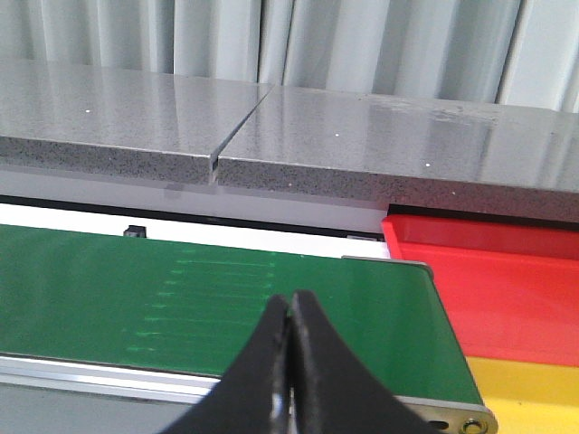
Input: How far does the point at (480,383) lie from the point of view of this shot? Roughly is fine. Say it as you would aloud.
Output: thirty-four centimetres
Input: Report the depth value at the point at (517,408). Roughly is fine. Say it as you would aloud.
Output: thirty-four centimetres
Input: Estimate the camera's range to the point at (305,285). Roughly is fine. Say it as you would aloud.
Output: thirty-five centimetres
Input: How far away does the point at (486,49) sit from the point where this was shot? Roughly is fine. Say it as you would aloud.
Output: one hundred fourteen centimetres
